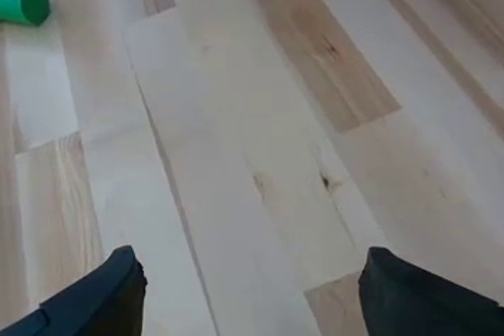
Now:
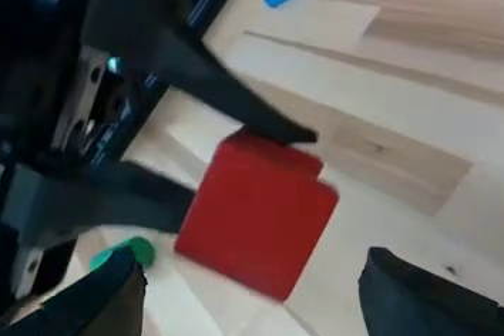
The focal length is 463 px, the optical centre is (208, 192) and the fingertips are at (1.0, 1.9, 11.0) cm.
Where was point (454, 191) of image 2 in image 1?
[372, 121]
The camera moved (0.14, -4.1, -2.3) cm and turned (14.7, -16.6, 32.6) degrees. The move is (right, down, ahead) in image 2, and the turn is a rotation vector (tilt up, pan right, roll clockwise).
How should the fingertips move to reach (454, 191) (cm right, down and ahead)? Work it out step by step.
In image 1: (372, 121)
Lens distortion: small
With the camera's turn undone = (372, 121) rotated by (-14.7, 16.6, -32.6) degrees = (488, 107)
Disparity in y = 107 - 191 = -84 px
Pixels from centre = 107 - 192 = -85 px
Depth = (focal length * move down - pixels from centre * move ahead) / disparity = (463 * (-4.1) - (-85) * (-2.3)) / (-84) = (-1898.3 - 195.5) / (-84) = -2093.8 / (-84) = 24.9 cm
Right of the camera: about 13.4 cm
Down from the camera: about -0.1 cm
Offset = (right, down, depth) - fingertips = (13.4, -0.1, 24.9) - (1.0, 1.9, 11.0) = (12.4, -2.0, 13.9) cm
Between the fingers? no
